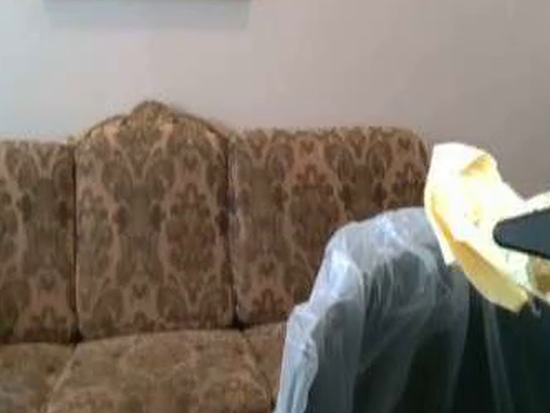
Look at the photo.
**Give me the range from the camera to the surface at 128,155.**
The estimated depth of the surface at 128,155 from the camera is 6.0ft.

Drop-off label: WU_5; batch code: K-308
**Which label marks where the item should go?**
WU_5

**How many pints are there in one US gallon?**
8 pints

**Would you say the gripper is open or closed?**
Closed on an item

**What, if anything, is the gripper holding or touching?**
It is holding a crumpled, pale yellow piece of something like paper or cloth.

**distance from camera to the white bag at pixel 368,310?**
From where the picture was taken, the white bag at pixel 368,310 is about 0.9ft away.

**Determine whether the surface at 236,282 is positioned at a distance of less than 10ft from the camera.**
Yes.

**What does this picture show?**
A crumpled pale yellow item is held up near a dark bin lined with a translucent plastic bag, with a brown patterned sofa against a plain wall behind.

